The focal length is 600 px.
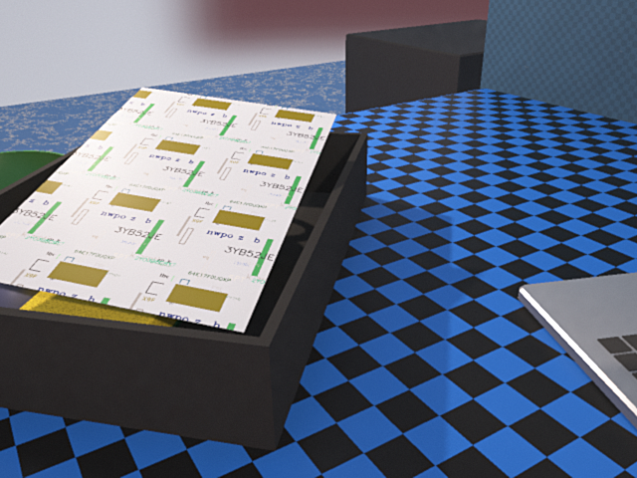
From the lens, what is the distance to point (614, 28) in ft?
3.081

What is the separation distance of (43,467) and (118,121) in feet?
1.110

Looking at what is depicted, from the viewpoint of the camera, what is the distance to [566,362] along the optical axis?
0.423m

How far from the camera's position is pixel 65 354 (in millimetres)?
353

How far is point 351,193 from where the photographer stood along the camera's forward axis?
0.581 m

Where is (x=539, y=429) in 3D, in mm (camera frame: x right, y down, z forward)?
(134, 115, 366)

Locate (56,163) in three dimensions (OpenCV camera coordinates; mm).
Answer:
(-262, -75, 594)

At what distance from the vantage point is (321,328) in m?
0.464

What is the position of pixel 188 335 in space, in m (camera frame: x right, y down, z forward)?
(-0.072, 0.053, 0.329)

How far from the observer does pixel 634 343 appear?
1.381ft

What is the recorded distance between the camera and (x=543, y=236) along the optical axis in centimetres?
60.0

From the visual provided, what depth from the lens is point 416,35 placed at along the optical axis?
162.3 cm

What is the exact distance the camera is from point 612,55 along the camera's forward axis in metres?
0.953

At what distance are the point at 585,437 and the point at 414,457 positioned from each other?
4.11 inches

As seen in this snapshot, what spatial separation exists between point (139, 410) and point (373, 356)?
16.5 cm
